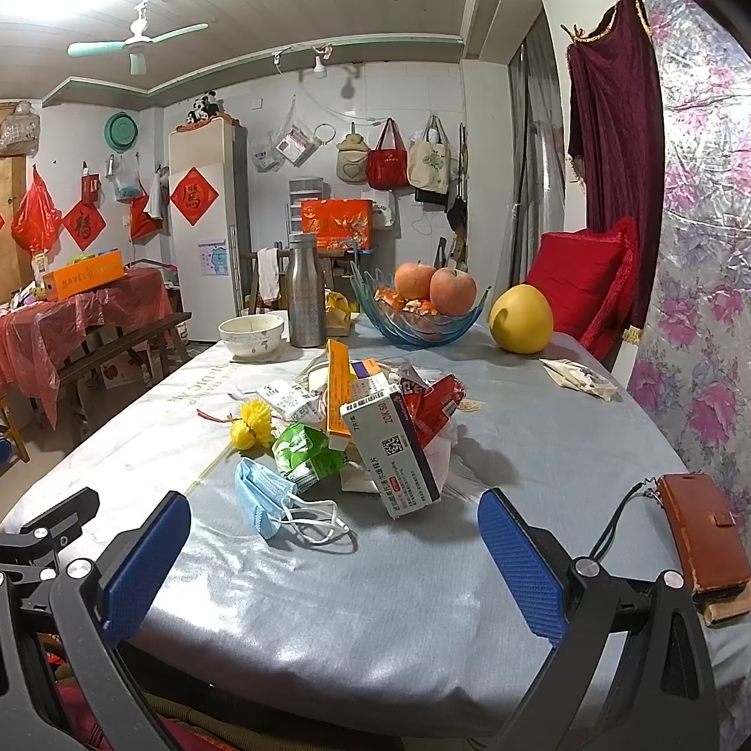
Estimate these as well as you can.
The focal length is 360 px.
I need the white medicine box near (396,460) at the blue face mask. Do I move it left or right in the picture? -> left
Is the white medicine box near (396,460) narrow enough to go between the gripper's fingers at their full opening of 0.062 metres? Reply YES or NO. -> YES
